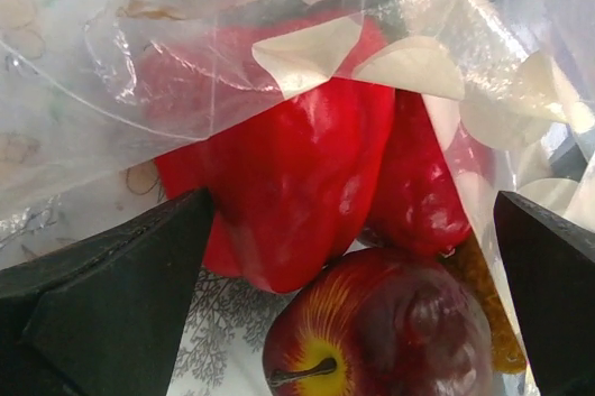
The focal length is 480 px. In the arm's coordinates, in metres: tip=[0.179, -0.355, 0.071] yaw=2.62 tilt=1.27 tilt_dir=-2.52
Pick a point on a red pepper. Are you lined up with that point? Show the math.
Red pepper: at (286, 167)
Spot straight below the gripper: (350, 202)
Gap right in the picture ≈ -0.026 m
Gap up in the picture ≈ 0.008 m
Picture right, in the arm's axes = (cos(yaw), sin(yaw)) = (cos(2.62), sin(2.62)) = (-0.867, 0.498)
Picture up, in the arm's axes = (-sin(yaw), cos(yaw)) = (-0.498, -0.867)
Move = gap right × picture right + gap up × picture up = -0.026 × (-0.867, 0.498) + 0.008 × (-0.498, -0.867) = (0.019, -0.020) m
Goal = tip + move = (0.179, -0.355) + (0.019, -0.020) = (0.198, -0.375) m
Distance to move = √(0.019² + (-0.020)²) = 0.028 m
Lined up (within 0.02 m)? 0.028 ≥ 0.02, so no
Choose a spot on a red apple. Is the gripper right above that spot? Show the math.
Red apple: at (380, 335)
Spot straight below the gripper: (350, 202)
Gap right in the picture ≈ 0.000 m
Gap up in the picture ≈ -0.038 m
Picture right, in the arm's axes = (cos(yaw), sin(yaw)) = (cos(2.62), sin(2.62)) = (-0.867, 0.498)
Picture up, in the arm's axes = (-sin(yaw), cos(yaw)) = (-0.498, -0.867)
Move = gap right × picture right + gap up × picture up = 0.000 × (-0.867, 0.498) + (-0.038) × (-0.498, -0.867) = (0.019, 0.033) m
Goal = tip + move = (0.179, -0.355) + (0.019, 0.033) = (0.198, -0.322) m
Distance to move = √(0.019² + 0.033²) = 0.038 m
Lined up (within 0.02 m)? 0.038 ≥ 0.02, so no
